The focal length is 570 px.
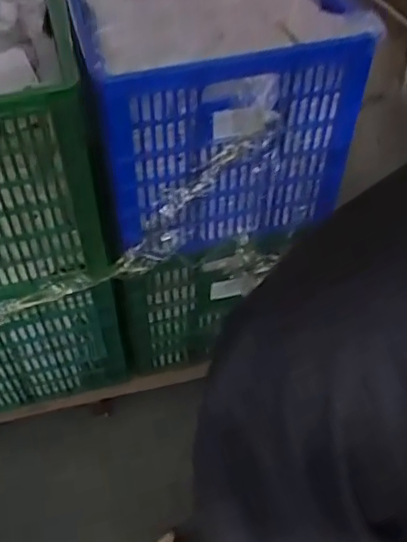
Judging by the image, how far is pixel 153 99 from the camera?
82.7 cm

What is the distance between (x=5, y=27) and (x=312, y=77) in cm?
57.3

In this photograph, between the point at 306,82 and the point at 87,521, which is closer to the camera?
the point at 306,82

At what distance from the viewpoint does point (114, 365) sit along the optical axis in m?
1.311

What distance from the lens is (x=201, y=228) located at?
1.062 metres

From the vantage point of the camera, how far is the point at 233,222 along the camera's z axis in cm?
107.8

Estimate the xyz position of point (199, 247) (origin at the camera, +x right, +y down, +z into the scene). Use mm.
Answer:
(-8, -44, 1094)

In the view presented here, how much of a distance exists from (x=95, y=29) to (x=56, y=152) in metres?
0.195

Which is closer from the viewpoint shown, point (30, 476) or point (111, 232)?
point (111, 232)

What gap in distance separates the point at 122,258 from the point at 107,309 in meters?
0.147

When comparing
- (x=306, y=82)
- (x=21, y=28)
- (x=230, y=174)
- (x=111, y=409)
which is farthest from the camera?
(x=111, y=409)

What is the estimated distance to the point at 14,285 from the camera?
1055mm

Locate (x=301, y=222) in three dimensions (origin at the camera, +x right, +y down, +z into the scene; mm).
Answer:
(180, -89, 1074)

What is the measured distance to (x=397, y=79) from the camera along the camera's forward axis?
75.32 inches

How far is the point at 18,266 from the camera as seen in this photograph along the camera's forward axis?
1.021 meters

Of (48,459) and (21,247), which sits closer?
(21,247)

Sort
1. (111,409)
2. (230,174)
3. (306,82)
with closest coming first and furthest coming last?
1. (306,82)
2. (230,174)
3. (111,409)

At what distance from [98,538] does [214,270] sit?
0.801 meters

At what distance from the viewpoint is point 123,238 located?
1036 millimetres

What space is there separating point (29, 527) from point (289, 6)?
1.319 metres

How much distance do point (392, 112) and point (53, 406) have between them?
1.457 m

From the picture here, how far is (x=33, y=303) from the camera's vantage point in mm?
1040

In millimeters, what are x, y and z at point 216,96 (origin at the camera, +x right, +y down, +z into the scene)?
(19, -263, 867)
